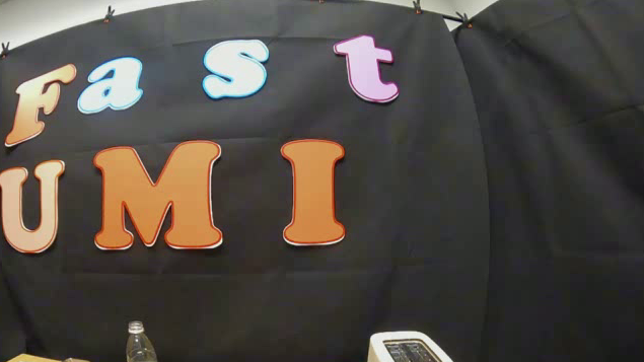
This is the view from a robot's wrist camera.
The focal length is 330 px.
(1) In this picture, how far from the camera is the spot at pixel 376,142 in centimetres?
Solution: Looking through the camera, the spot at pixel 376,142 is about 98.4 centimetres away.
(2) how far away is the spot at pixel 198,181 from the spot at pixel 376,142
Answer in centimetres.
Solution: Measured point to point, the spot at pixel 376,142 and the spot at pixel 198,181 are 53.9 centimetres apart.
(3) How much is the distance from the spot at pixel 287,255 to the spot at pixel 477,32 in centimetres?
Solution: Measured point to point, the spot at pixel 287,255 and the spot at pixel 477,32 are 122.5 centimetres apart.
(4) Work out how far the spot at pixel 477,32 is from the camera's viewpoint. Answer in centimetres.
Solution: The distance from the camera to the spot at pixel 477,32 is 110.5 centimetres.
(5) Give me the depth of the spot at pixel 27,204. Answer in centimetres.
Solution: The depth of the spot at pixel 27,204 is 72.5 centimetres.
(6) Could you tell me how far apart the spot at pixel 27,204 and the spot at pixel 55,169 really are in centimetres?
Solution: A straight line from the spot at pixel 27,204 to the spot at pixel 55,169 would be 16.8 centimetres long.
(7) distance from camera to the spot at pixel 196,283 in centimetres?
Solution: Relative to the camera, the spot at pixel 196,283 sits at a depth of 79.9 centimetres.
